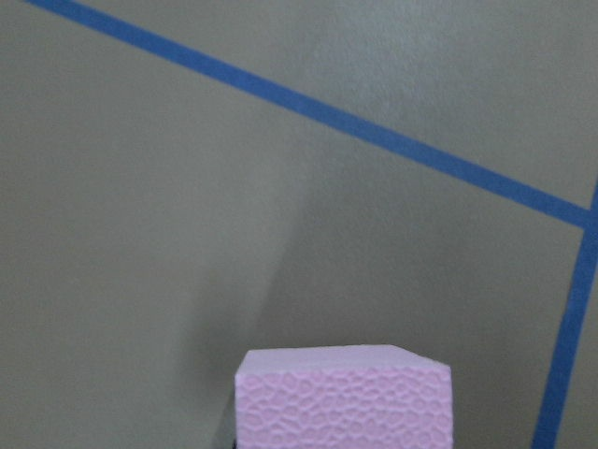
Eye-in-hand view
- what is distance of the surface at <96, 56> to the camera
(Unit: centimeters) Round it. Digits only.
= 21
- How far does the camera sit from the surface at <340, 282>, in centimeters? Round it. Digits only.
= 20
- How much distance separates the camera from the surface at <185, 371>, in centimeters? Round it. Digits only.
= 19
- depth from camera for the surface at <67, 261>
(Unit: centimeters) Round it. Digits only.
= 20
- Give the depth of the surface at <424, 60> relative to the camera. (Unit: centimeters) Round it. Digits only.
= 22
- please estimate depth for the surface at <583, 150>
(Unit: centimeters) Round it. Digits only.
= 21
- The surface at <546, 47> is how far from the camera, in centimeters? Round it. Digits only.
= 22
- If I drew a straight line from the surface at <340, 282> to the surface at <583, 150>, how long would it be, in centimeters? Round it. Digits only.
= 13
